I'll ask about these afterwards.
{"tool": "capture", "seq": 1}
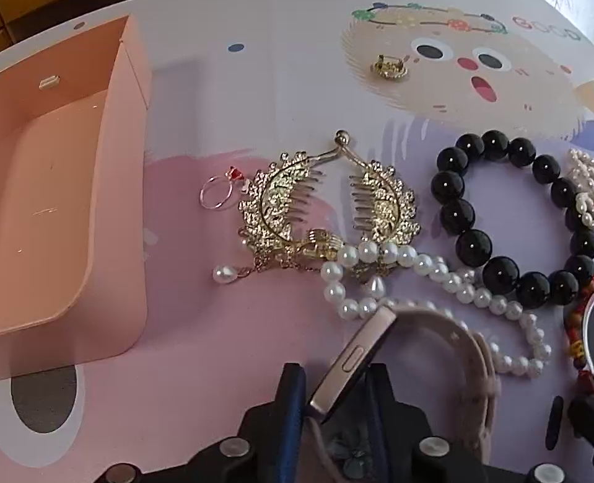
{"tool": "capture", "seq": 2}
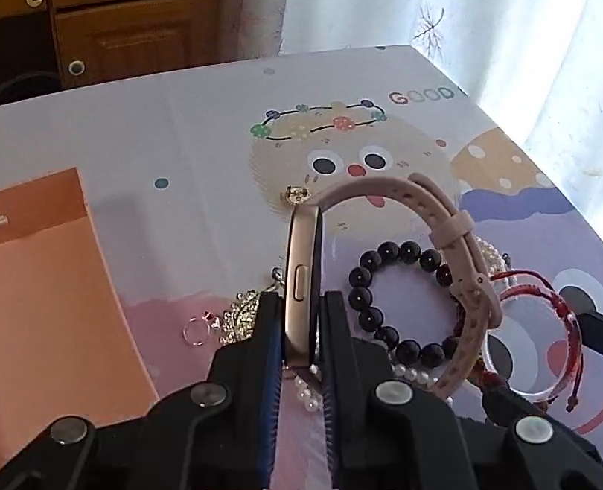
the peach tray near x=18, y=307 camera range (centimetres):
25.2
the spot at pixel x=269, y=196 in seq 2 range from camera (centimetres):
34.2
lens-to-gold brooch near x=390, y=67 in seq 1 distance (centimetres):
21.0
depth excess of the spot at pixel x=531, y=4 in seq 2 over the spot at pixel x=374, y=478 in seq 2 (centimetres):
28.1
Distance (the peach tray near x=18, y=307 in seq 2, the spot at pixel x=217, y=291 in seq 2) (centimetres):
13.3
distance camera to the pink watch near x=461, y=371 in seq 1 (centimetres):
12.7
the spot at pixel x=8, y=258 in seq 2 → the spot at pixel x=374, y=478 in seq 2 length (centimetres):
29.3
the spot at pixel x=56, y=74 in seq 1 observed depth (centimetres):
19.3
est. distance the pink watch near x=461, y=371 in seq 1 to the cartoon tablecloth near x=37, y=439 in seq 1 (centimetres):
18.0
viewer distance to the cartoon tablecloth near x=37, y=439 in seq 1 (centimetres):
11.9
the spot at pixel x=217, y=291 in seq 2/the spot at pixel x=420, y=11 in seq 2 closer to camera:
spot at pixel x=217, y=291 in seq 2
